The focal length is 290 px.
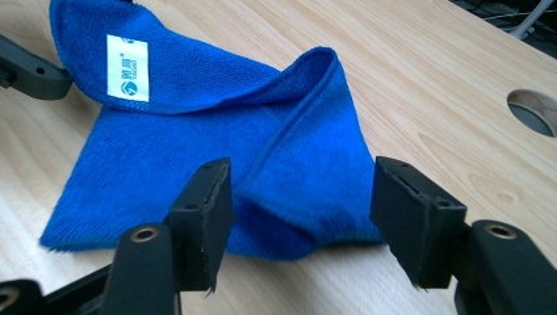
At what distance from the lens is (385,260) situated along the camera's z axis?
0.15m

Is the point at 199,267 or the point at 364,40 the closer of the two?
the point at 199,267

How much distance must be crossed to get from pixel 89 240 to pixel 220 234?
6.4 cm

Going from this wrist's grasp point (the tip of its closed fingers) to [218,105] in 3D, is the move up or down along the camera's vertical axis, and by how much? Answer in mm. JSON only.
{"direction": "up", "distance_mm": 38}

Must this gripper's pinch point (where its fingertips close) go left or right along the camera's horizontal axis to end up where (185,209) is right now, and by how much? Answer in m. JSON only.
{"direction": "left", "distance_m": 0.031}

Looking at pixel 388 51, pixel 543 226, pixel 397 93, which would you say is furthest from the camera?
pixel 388 51

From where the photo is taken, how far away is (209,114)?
173 mm

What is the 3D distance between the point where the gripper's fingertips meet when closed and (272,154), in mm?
49

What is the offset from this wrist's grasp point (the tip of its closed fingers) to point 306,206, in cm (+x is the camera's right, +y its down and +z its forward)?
(0.5, 1.8, 2.7)

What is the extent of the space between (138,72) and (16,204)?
0.09 metres

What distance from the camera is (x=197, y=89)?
17.3 cm

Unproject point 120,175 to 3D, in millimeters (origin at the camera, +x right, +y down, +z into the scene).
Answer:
(-77, 9, 138)

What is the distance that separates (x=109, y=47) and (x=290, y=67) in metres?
0.10

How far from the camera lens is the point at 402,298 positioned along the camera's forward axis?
5.39 inches

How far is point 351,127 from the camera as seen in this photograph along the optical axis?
17.7 cm

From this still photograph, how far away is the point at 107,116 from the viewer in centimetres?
15.7

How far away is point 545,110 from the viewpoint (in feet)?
0.75

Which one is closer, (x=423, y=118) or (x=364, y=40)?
(x=423, y=118)

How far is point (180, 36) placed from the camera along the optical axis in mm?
176

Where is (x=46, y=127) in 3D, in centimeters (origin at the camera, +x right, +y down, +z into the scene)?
(-13.6, -1.7, 16.7)

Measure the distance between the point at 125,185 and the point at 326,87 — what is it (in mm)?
120

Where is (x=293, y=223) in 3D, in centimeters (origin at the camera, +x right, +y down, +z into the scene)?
(0.7, 3.0, 13.0)

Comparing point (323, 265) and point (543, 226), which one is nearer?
point (323, 265)

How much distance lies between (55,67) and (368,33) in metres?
0.23

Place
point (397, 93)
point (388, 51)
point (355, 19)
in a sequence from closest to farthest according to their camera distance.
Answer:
point (397, 93), point (388, 51), point (355, 19)

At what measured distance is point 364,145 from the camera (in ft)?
0.58
